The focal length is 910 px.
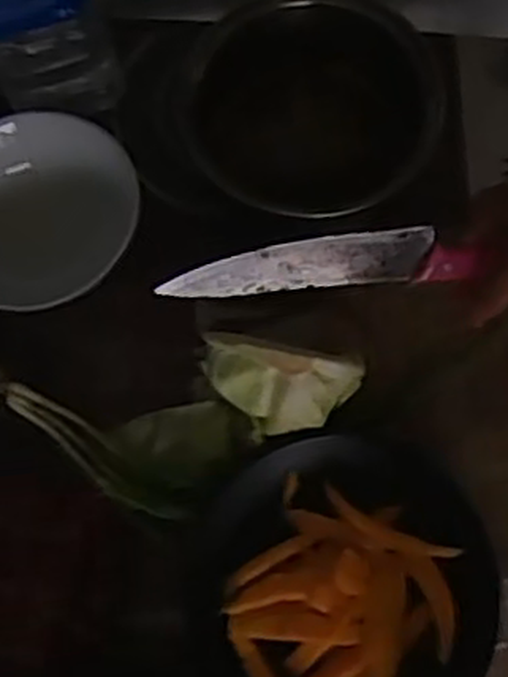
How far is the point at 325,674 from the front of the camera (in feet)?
2.050

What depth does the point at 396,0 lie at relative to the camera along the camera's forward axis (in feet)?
2.641

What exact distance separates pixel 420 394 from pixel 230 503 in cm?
15.6

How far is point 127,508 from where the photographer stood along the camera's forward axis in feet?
2.157

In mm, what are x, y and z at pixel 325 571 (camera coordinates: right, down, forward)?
(48, 152, 630)

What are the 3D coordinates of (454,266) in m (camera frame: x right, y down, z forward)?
(0.118, -0.043, 0.527)

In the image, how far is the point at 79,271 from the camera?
0.674 metres

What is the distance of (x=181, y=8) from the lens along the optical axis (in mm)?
822

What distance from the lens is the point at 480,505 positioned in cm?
65.7

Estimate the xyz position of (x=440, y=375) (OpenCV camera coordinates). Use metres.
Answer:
(0.138, 0.026, 0.671)

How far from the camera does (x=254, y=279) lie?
0.515 metres

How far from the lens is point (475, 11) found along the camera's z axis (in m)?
0.821

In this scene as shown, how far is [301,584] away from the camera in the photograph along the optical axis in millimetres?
631
